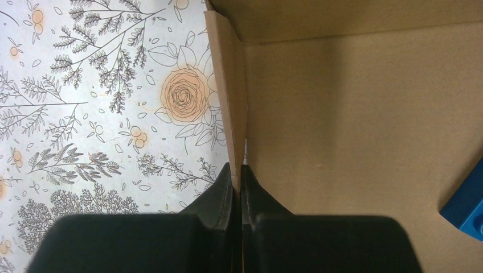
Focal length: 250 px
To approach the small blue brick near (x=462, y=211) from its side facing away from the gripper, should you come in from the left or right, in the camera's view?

Right

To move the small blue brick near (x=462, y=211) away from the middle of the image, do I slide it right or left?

Right

